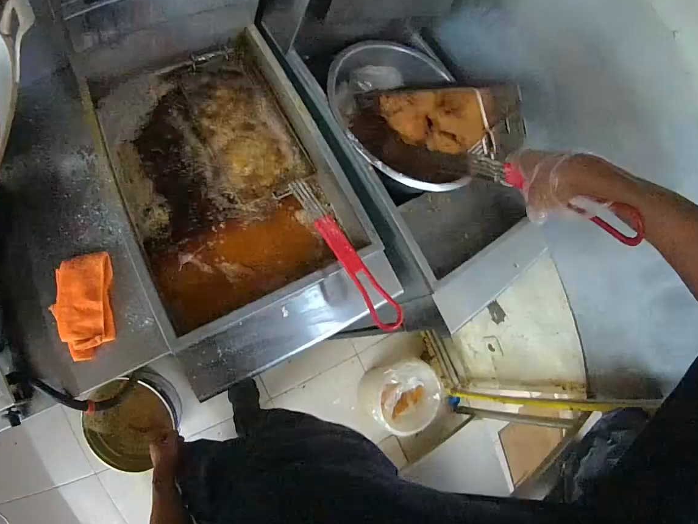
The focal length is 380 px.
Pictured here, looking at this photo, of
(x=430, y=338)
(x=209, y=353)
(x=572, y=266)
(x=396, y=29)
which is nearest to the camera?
(x=209, y=353)

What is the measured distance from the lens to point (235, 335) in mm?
550

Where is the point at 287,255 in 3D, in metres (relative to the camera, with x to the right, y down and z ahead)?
(-0.109, -0.011, 0.659)

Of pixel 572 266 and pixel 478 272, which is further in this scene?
pixel 572 266

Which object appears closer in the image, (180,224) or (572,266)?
(180,224)

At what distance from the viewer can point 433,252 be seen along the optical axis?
80.4cm

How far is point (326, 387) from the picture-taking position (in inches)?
56.52

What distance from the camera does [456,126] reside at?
0.65m

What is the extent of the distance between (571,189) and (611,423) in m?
0.82

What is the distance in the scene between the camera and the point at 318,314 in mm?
604

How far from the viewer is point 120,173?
587mm

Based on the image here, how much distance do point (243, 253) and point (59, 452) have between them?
47.97 inches

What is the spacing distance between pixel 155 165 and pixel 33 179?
27.9cm

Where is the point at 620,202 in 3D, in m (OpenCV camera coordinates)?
(0.257, -0.054, 0.283)

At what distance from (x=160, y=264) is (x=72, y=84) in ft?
1.49

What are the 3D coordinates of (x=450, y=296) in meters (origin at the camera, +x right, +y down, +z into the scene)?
(0.191, 0.064, 0.687)

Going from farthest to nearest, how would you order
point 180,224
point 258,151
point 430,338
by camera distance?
1. point 430,338
2. point 258,151
3. point 180,224

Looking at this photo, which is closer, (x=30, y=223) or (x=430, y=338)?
(x=30, y=223)

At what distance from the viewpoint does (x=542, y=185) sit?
341mm

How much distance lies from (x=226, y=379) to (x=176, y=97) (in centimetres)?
54.6

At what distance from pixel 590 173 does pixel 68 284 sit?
0.74 m

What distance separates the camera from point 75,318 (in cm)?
48.9

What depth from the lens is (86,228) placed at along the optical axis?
1.844 feet
